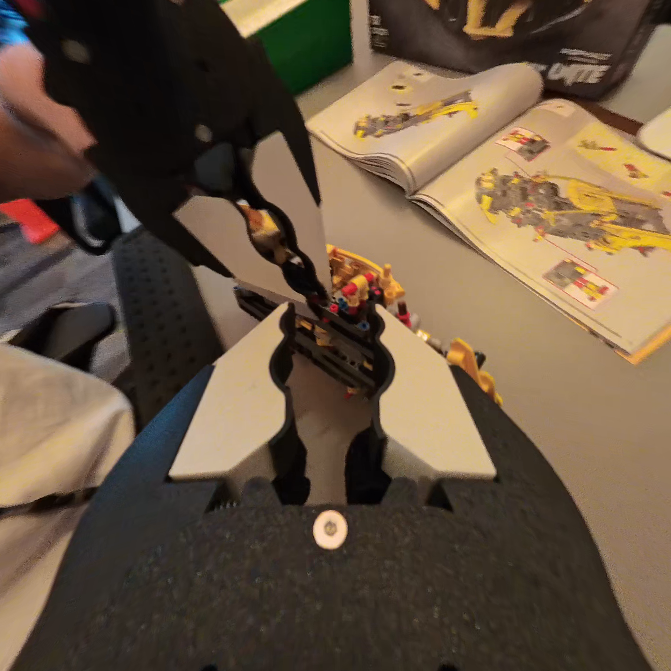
The distance from the dark box at 508,36 to the spot at pixel 451,195 is 24 centimeters.
The camera is separated from the spot at pixel 446,180 by 32 centimeters.
Looking through the camera, the dark box at 508,36 is about 35 centimeters away.
The camera sees the spot at pixel 149,33 at a depth of 10 centimeters.
Between the spot at pixel 445,337 and the spot at pixel 484,615, the one that lies farther from the camera is the spot at pixel 445,337.
From the spot at pixel 149,33 to the spot at pixel 455,173 it is 31 centimeters.
From the spot at pixel 445,337 to the spot at pixel 484,615 it is 24 centimeters.
Given the spot at pixel 194,452 and the spot at pixel 455,173, the farther one from the lens is the spot at pixel 455,173.
